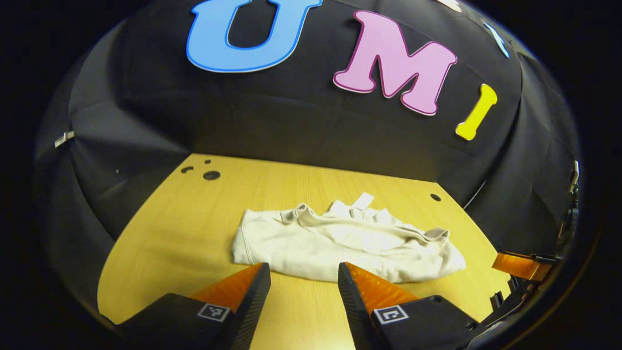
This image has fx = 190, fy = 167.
Query: How long would a straight line from the spot at (354,129) to the wooden table located at (169,243) be?
a. 36.2 centimeters
b. 15.0 centimeters
c. 23.3 centimeters
d. 56.2 centimeters
Result: d
Query: Is it the garment located at (342,246) or the spot at (292,306) that's farther from the camera?
a. the spot at (292,306)
b. the garment located at (342,246)
Result: b
Query: What is the distance between the camera and the wooden table located at (169,243)?
a. 87.1 centimeters
b. 15.3 centimeters
c. 27.3 centimeters
d. 48.8 centimeters
Result: c
Query: Any idea how far the garment located at (342,246) is from the spot at (315,140)?
a. 14.7 centimeters
b. 34.0 centimeters
c. 22.4 centimeters
Result: b
